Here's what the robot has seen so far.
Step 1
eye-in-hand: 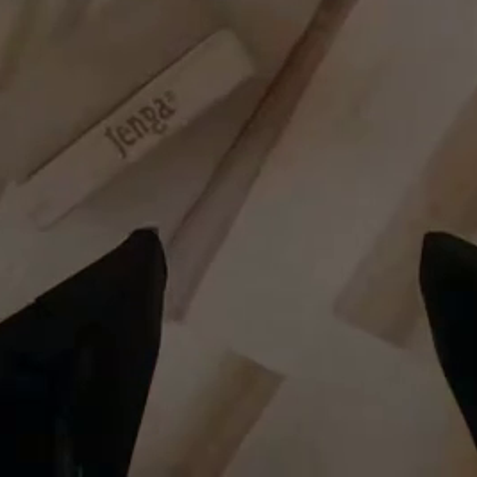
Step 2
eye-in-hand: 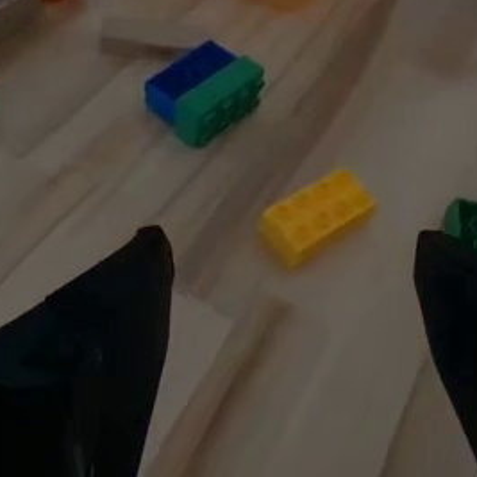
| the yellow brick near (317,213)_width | 3.5 cm. |
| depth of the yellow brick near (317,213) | 32.8 cm. |
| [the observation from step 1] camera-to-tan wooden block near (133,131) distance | 15.8 cm. |
